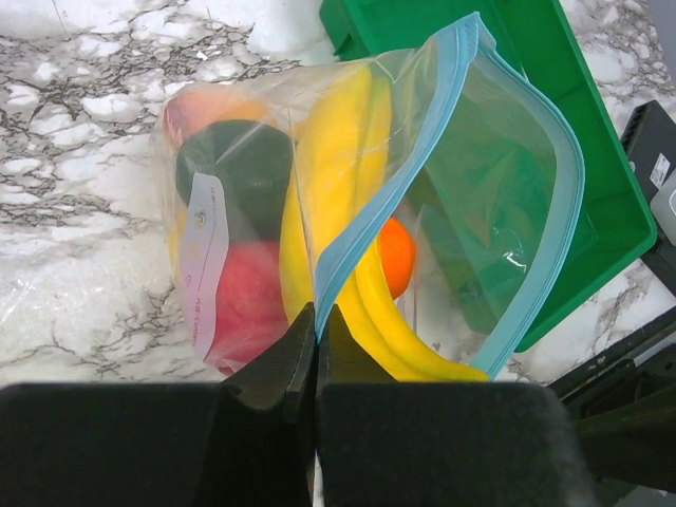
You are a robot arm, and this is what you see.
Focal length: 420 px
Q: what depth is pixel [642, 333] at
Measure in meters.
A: 0.508 m
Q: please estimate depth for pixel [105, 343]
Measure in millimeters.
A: 292 mm
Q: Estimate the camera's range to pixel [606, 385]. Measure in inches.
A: 18.6 in
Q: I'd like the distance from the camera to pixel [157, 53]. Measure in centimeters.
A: 32.7 cm
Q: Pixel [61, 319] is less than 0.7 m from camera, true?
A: Yes
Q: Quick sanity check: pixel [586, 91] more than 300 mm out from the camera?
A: Yes
